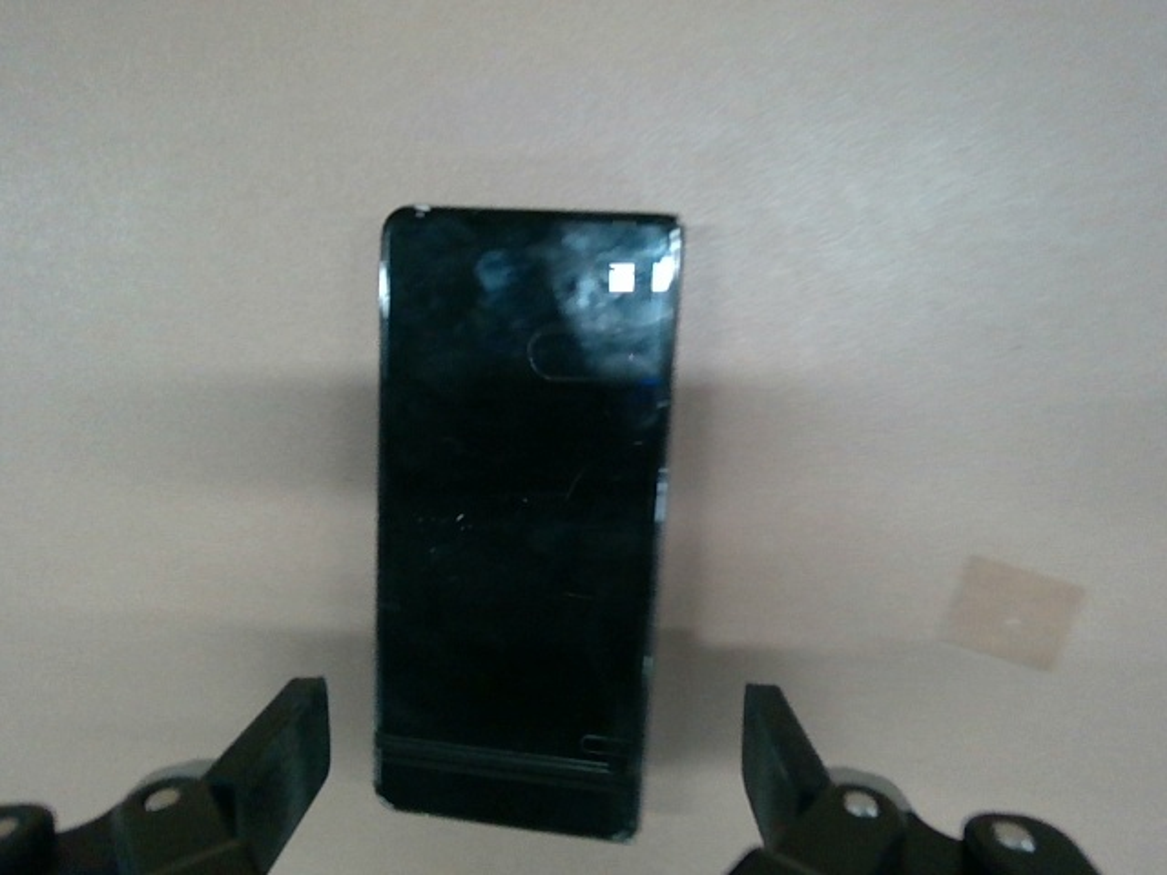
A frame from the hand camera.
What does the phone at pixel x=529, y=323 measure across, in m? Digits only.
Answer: 0.063
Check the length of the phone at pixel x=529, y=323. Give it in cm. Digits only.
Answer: 14.1
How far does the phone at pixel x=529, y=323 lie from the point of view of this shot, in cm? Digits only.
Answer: 15.1
